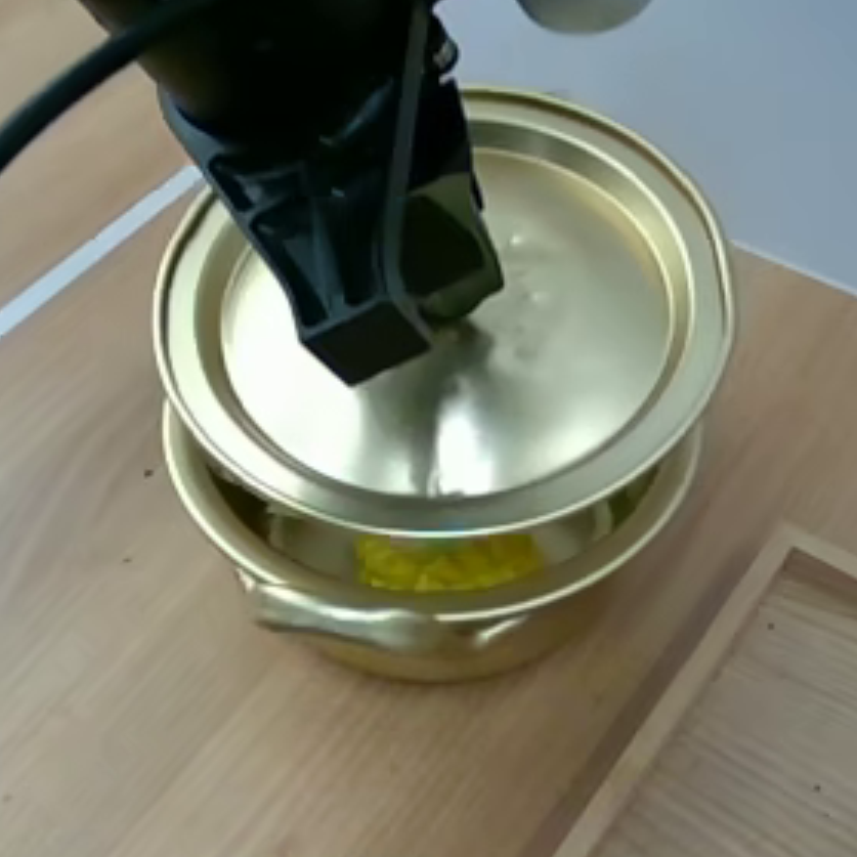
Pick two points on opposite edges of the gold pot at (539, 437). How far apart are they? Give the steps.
True size ≈ 16.8 cm
Opposite edges: (183, 497), (728, 288)
Apparent size = sqrt((728 - 183)^2 + (497 - 288)^2) = 584 px
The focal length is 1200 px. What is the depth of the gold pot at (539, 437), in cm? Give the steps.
Distance from the camera = focal length * true size / apparent size = 1200 * 16.8 / 584 = 34.5 cm
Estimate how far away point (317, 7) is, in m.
0.214
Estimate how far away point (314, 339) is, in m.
0.229
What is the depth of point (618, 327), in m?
0.340
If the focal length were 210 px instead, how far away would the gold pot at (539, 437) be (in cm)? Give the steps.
Distance from the camera = focal length * true size / apparent size = 210 * 16.8 / 584 = 6.0 cm
